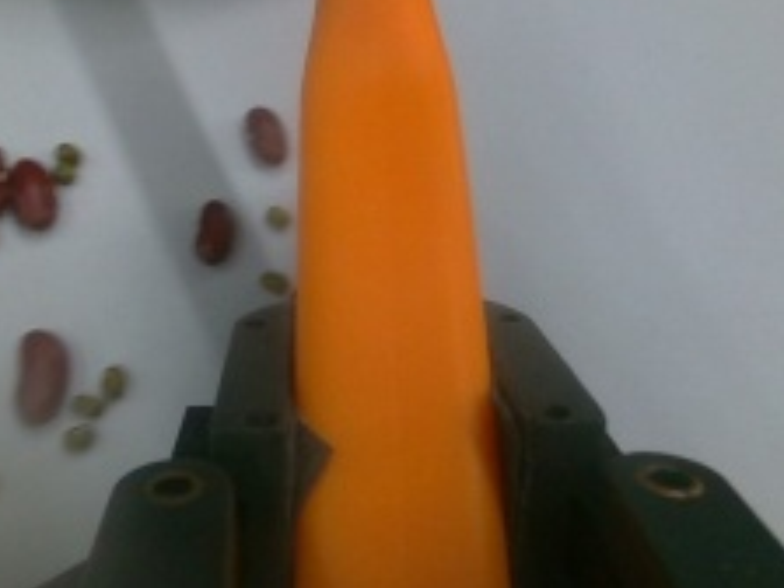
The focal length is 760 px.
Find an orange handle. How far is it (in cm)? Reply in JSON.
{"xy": [400, 554], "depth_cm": 7.4}
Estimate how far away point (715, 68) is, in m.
0.227
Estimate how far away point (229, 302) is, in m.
0.155
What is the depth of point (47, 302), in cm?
14.5
